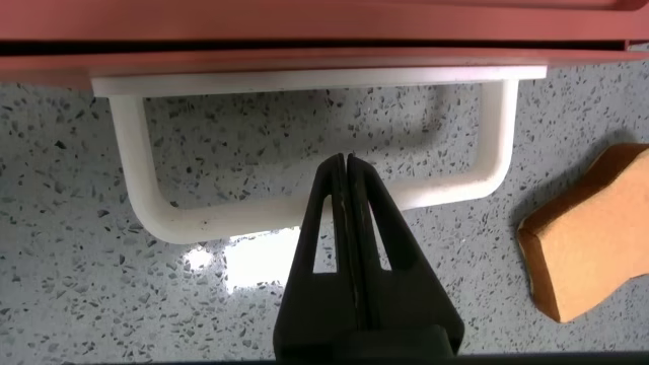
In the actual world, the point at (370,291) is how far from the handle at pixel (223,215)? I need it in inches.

2.4 in

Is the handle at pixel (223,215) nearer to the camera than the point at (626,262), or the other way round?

the handle at pixel (223,215)

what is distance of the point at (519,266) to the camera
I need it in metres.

0.220 m

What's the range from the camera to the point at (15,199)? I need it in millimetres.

127 mm

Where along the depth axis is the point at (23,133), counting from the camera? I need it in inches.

4.9 in

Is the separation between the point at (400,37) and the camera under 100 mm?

yes

